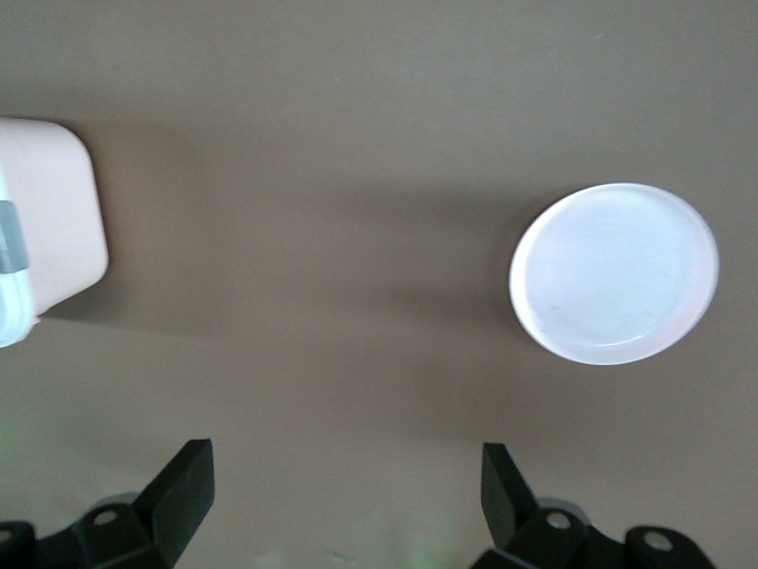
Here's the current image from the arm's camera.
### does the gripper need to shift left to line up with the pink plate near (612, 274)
no

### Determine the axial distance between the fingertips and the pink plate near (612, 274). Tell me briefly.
Approximately 29.7cm.

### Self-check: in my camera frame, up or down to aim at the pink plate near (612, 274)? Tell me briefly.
Direction: up.

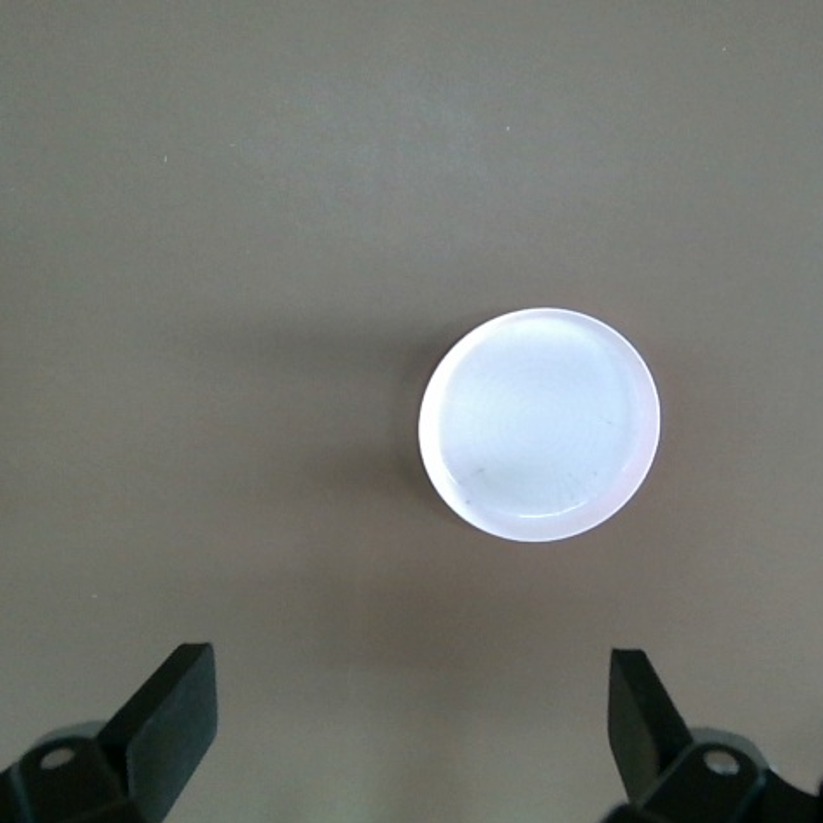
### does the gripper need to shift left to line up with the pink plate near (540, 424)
no

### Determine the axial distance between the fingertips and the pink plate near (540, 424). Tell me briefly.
Approximately 36.8cm.

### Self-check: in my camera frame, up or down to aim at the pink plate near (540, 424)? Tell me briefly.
Direction: up.

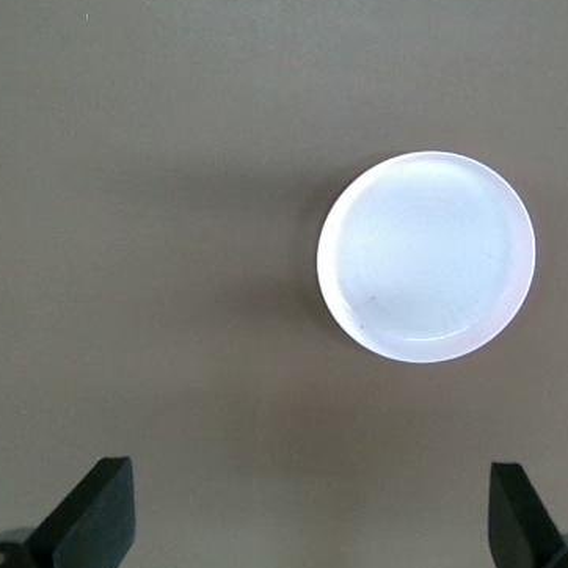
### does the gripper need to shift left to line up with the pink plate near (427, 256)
no

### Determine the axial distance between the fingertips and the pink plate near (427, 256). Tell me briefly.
Approximately 36.7cm.

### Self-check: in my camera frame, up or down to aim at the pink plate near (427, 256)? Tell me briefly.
Direction: up.

